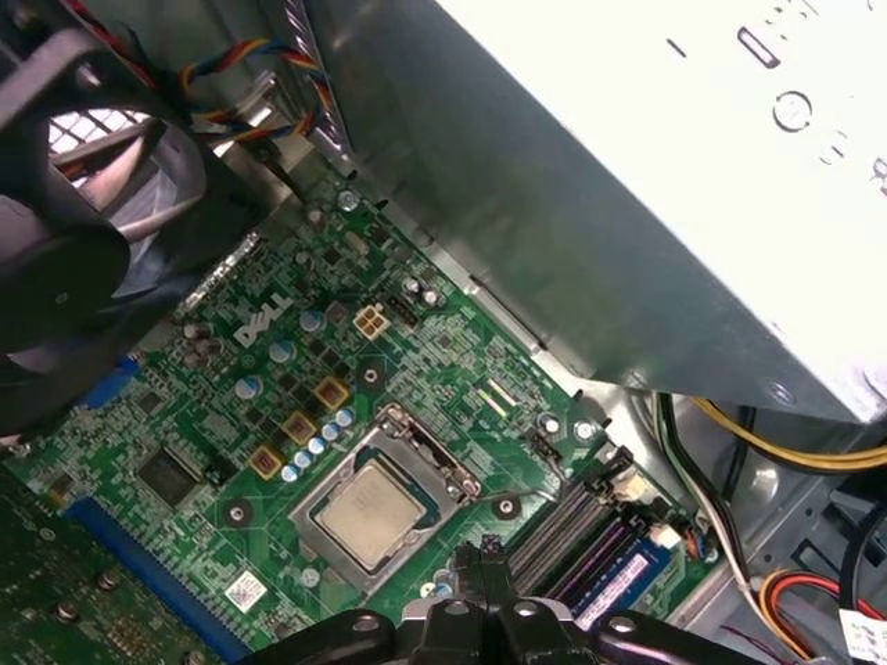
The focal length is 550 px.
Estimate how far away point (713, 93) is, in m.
0.08
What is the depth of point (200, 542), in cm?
21.4
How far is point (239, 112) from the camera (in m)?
0.18
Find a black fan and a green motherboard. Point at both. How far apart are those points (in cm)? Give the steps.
Black fan: pixel (100, 256), depth ≈ 12.0 cm
Green motherboard: pixel (330, 421), depth ≈ 21.7 cm
Difference in the image plane ≈ 6.0 cm
Depth difference = 21.7 − 12.0 = 9.7 cm
Total distance = √(difference in the image plane² + depth difference²) = √(6.0² + 9.7²) = 11.4 cm
